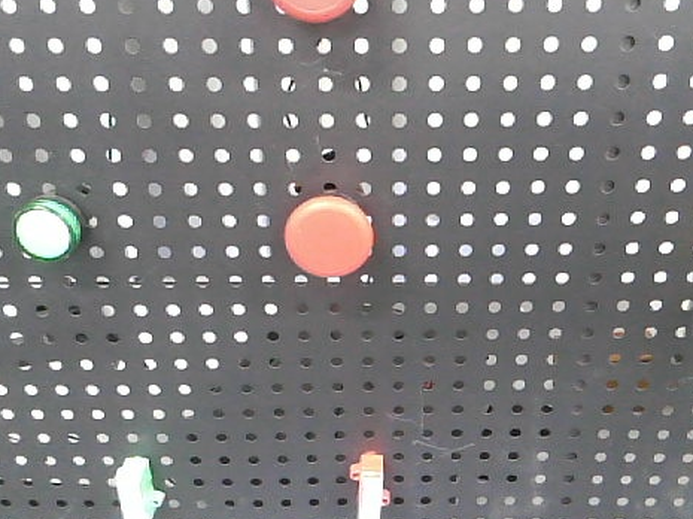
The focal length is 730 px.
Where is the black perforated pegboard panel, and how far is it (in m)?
(273, 275), 0.353 m
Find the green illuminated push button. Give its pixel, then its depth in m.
(45, 230), 0.329 m
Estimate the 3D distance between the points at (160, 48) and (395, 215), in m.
0.124
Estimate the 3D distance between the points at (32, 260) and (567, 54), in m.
0.264
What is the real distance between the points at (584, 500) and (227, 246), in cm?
24.6
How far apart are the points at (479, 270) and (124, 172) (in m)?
0.169
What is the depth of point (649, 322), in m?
0.368
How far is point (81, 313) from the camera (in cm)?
36.3
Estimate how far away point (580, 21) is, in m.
0.303
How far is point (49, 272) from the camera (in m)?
0.353
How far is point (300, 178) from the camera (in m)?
0.331
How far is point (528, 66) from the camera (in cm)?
31.0
